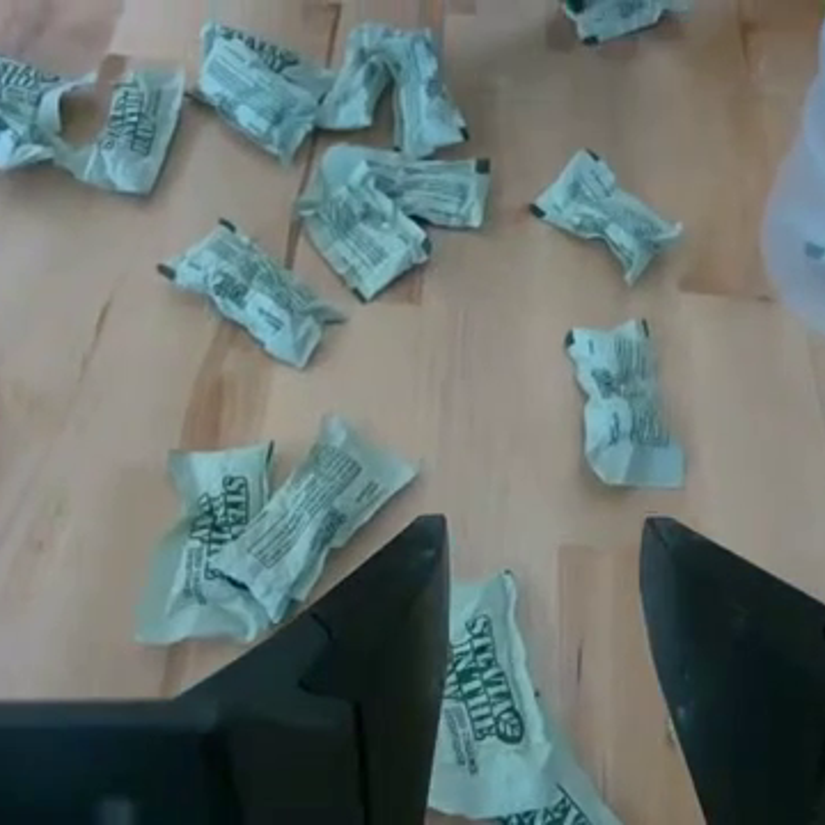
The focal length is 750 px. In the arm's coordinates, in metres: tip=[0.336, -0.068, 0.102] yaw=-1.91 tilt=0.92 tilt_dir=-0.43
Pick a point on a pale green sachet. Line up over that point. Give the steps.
Pale green sachet: pixel (635, 454)
Where the gripper would land: (483, 687)
Offset right in the image ≈ 0.044 m
Offset up in the image ≈ 0.067 m
Image right, in the arm's axes = (cos(yaw), sin(yaw)) = (cos(-1.91), sin(-1.91)) = (-0.333, -0.943)
Image up, in the arm's axes = (-sin(yaw), cos(yaw)) = (0.943, -0.333)
Move = offset right × image right + offset up × image up = 0.044 × (-0.333, -0.943) + 0.067 × (0.943, -0.333) = (0.049, -0.064) m
Goal = tip + move = (0.336, -0.068) + (0.049, -0.064) = (0.385, -0.132) m
Distance to move = √(0.049² + (-0.064)²) = 0.081 m
Lined up already (within 0.02 m)? 0.081 ≥ 0.02, so no
